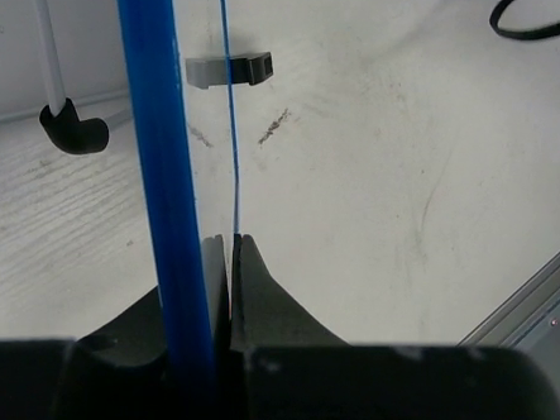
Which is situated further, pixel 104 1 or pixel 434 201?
pixel 434 201

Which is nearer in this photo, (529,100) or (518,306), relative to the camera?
(529,100)

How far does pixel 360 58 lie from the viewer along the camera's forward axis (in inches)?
12.78

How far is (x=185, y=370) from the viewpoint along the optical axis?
0.206 ft

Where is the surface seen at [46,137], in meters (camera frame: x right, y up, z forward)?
(-0.112, 0.035, 0.230)

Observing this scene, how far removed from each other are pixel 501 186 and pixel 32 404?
0.476 meters

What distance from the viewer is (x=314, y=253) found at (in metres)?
0.350

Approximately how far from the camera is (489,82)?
0.405 metres

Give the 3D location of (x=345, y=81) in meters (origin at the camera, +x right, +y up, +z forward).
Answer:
(0.042, 0.083, 0.323)

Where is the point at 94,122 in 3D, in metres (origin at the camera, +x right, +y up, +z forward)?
(-0.092, 0.044, 0.239)

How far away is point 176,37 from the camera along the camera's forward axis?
5.9 centimetres

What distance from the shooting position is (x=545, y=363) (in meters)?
0.608

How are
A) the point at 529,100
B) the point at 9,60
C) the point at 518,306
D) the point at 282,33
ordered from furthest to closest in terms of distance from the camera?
the point at 518,306 > the point at 529,100 > the point at 282,33 > the point at 9,60

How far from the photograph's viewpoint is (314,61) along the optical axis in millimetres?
305

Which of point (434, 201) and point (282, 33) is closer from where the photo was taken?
point (282, 33)

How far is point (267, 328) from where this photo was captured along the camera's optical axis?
82 mm

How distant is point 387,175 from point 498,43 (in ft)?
0.477

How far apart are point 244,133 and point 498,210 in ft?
0.925

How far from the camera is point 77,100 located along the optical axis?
23.3 cm

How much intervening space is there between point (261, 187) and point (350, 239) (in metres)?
0.092

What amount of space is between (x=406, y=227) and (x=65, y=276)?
0.256 meters

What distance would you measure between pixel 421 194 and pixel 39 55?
29.0 centimetres

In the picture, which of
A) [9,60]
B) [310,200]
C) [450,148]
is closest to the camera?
[9,60]
